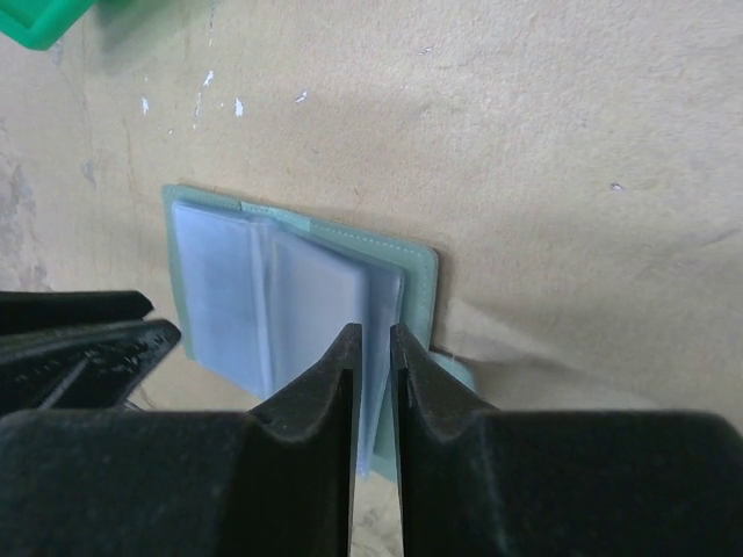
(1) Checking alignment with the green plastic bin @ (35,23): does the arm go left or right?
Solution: Left.
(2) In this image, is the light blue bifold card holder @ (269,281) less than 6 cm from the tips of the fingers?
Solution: No.
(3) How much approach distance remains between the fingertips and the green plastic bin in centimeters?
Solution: Approximately 13.4 cm.
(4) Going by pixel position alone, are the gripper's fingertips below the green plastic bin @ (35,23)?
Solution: Yes.
